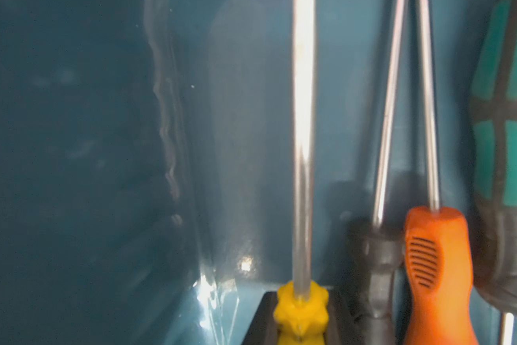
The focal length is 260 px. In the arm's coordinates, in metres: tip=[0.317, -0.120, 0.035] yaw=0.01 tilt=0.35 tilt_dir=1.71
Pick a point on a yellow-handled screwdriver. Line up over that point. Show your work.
Yellow-handled screwdriver: at (302, 320)
Going straight down, the gripper lands at: (287, 295)
Offset right in the picture ≈ 0.005 m
Offset up in the picture ≈ 0.008 m, after correcting for the viewing angle (in raw pixels, the point is below the landing spot)
Picture right, in the arm's axes = (cos(yaw), sin(yaw)) = (cos(0.01), sin(0.01)) = (1.000, 0.010)
Picture up, in the arm's axes = (-sin(yaw), cos(yaw)) = (-0.010, 1.000)
Move = offset right * picture right + offset up * picture up = 0.005 * (1.000, 0.010) + 0.008 * (-0.010, 1.000) = (0.005, 0.008) m
Goal = tip + move = (0.317, -0.120) + (0.005, 0.008) = (0.322, -0.112) m
Distance to move = sqrt(0.005^2 + 0.008^2) = 0.009 m
Lined up already (within 0.02 m)? 0.009 < 0.02, so yes
